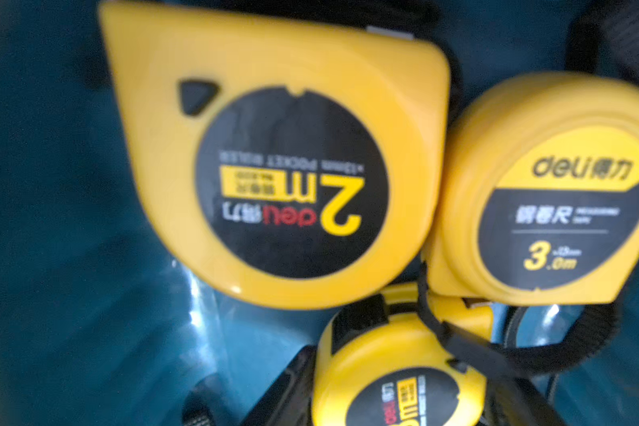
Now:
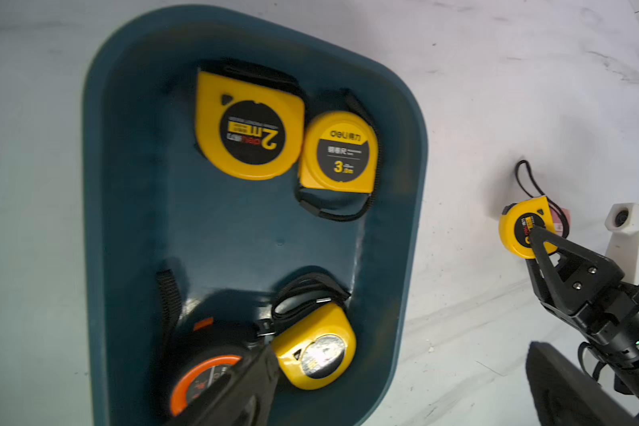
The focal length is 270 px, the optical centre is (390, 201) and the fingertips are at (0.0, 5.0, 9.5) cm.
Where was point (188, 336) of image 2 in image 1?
out of view
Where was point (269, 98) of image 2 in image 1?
[332, 69]
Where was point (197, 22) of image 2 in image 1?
out of view
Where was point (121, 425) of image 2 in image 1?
out of view
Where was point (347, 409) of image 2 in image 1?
out of view
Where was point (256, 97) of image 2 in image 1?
[293, 73]
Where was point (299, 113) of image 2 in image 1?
[431, 104]
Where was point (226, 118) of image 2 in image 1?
[210, 159]
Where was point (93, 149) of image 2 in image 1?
out of view
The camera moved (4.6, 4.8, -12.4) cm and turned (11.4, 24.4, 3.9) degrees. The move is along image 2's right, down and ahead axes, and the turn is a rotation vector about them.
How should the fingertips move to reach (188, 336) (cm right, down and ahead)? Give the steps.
Match in image 1: out of view, so can't triangulate
Estimated depth ≈ 17.9 cm
Right of the camera ≈ -13.4 cm
Down from the camera ≈ 8.4 cm
From the fingertips = (right, down, depth) - fingertips = (-13.4, 8.4, 17.9) - (0.0, 5.0, 9.5) = (-13.4, 3.4, 8.4) cm
Between the fingers? no
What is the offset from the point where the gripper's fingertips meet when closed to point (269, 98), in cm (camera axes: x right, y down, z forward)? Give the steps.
Match in image 1: (332, 69)
Lens distortion: small
With the camera's turn undone = (332, 69) rotated by (-11.4, -24.4, -3.9) degrees = (192, 120)
Shift in x = 192 - 269 = -77 px
Pixels from centre = 192 - 390 = -198 px
Depth = (focal length * move right - pixels from centre * move ahead) / shift = (270 * 4.6 - (-198) * (-12.4)) / (-77) = (1242 - 2455.2) / (-77) = -1213.2 / (-77) = 15.8 cm
Right of the camera ≈ -7.1 cm
Down from the camera ≈ -5.7 cm
From the fingertips = (right, down, depth) - fingertips = (-7.1, -5.7, 15.8) - (0.0, 5.0, 9.5) = (-7.1, -10.7, 6.3) cm
Between the fingers? no
